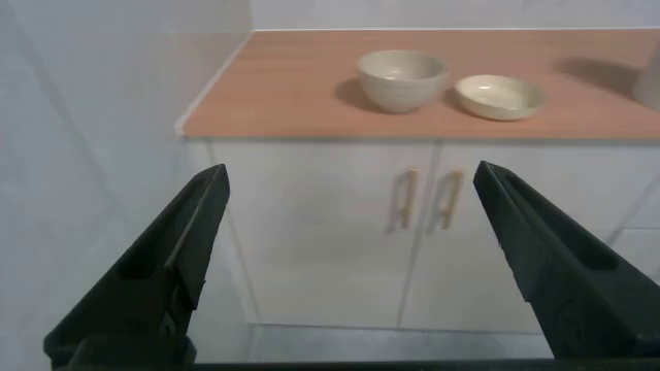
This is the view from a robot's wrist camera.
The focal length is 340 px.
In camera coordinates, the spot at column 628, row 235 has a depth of 60.7 centimetres.
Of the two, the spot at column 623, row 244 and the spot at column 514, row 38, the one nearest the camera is the spot at column 623, row 244.
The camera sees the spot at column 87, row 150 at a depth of 29.7 centimetres.
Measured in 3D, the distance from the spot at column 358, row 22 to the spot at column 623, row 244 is 77.7 centimetres.
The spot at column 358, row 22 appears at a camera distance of 90.2 centimetres.
